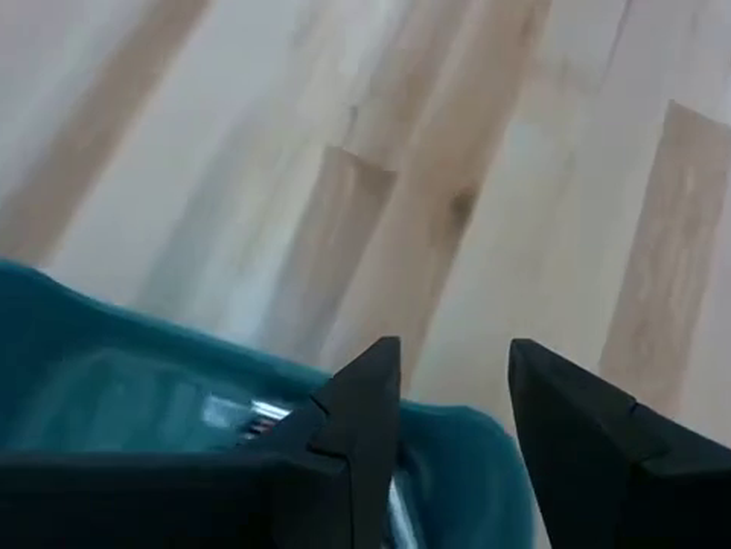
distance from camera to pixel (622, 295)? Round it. 0.25 meters
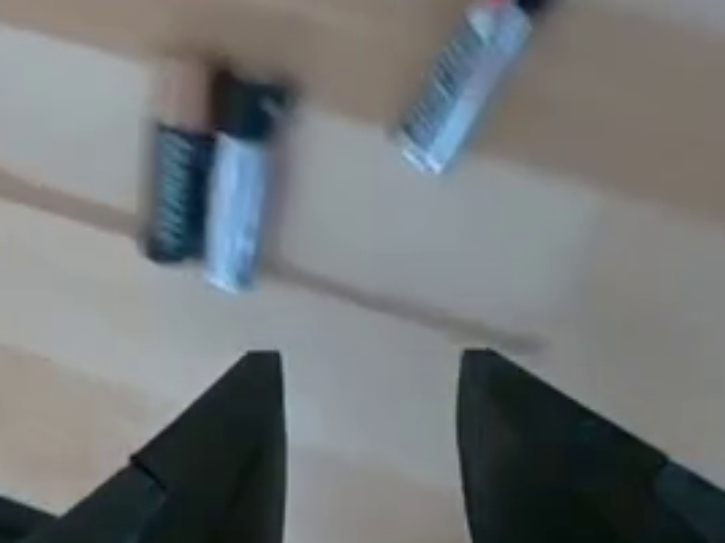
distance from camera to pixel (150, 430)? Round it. 0.24 meters
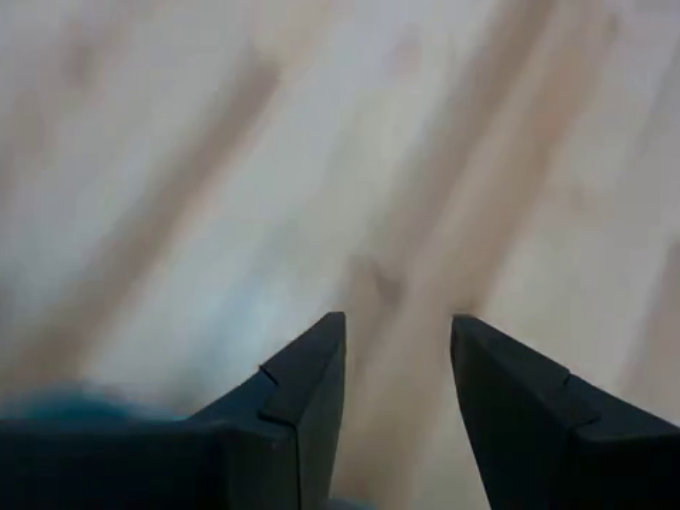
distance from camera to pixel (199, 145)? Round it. 0.28 meters
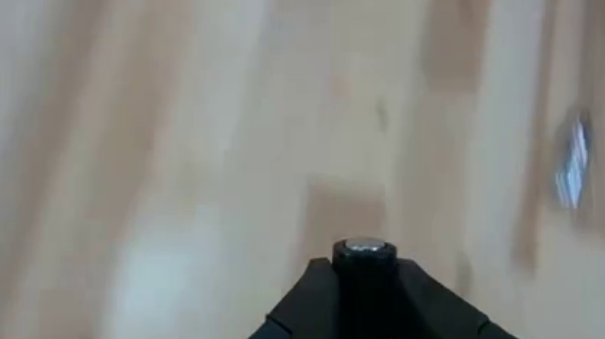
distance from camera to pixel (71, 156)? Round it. 0.26 meters
